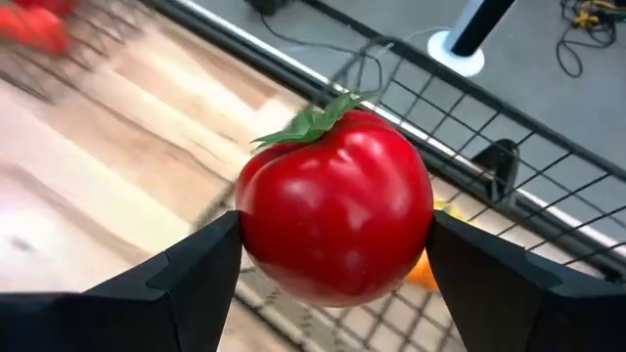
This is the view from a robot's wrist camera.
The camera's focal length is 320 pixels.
1. In the end effector's frame, what's the up/down move from the current aim to the red tomato at [336, 204]?
Up: 0.018 meters.
2. How far to the left or right of where the gripper is pointing is the red tomato at [336, 204]?
Left: 0.004 meters.
